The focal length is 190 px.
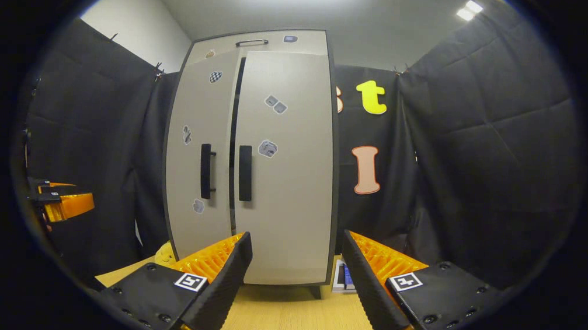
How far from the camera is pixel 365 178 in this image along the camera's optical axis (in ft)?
3.55

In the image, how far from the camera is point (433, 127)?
0.76 m

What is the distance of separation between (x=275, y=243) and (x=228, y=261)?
0.42 meters

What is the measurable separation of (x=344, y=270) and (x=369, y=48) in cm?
166.5

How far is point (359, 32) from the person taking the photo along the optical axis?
1.06 meters

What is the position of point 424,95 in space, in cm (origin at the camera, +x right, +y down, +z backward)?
(74.2, -44.0, -80.1)

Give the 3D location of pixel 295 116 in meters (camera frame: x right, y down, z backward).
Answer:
(0.003, -0.147, -0.481)

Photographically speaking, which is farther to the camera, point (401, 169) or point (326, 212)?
point (401, 169)

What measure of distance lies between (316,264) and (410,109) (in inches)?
44.18

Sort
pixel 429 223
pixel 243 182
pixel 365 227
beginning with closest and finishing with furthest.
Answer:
pixel 243 182 → pixel 429 223 → pixel 365 227

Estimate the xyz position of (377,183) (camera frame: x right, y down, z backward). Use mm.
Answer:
(518, 135, -1077)

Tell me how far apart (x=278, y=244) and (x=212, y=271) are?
43.2 centimetres

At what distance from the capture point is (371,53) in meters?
1.11

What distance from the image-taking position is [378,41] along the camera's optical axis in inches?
42.05

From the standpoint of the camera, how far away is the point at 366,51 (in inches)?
43.62

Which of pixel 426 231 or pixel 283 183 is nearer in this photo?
pixel 283 183

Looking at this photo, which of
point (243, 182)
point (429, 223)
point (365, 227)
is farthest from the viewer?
point (365, 227)

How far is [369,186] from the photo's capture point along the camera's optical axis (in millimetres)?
1079

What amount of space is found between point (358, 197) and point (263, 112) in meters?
0.86

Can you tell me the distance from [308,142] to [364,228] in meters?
0.90

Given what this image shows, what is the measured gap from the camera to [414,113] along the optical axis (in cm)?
93.3

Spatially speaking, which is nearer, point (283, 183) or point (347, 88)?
point (283, 183)

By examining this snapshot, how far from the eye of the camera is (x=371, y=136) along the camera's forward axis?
1.09 meters
